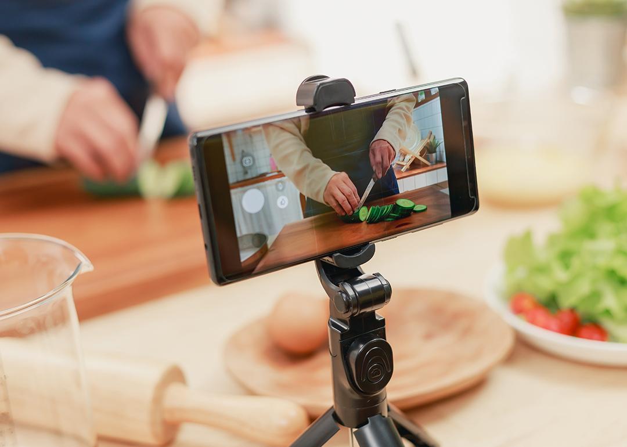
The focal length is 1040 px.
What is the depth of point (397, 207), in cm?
64.4
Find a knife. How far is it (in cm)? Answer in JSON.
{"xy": [151, 125], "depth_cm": 136.9}
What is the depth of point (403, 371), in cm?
80.2
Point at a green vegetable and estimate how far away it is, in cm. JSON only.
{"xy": [148, 182], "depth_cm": 121.1}
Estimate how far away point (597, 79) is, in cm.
125.7
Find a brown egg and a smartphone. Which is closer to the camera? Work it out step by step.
Brown egg: pixel (299, 323), depth ~ 81.3 cm
Smartphone: pixel (332, 176), depth ~ 61.9 cm
Compare the depths: 61.9 < 81.3
Answer: smartphone
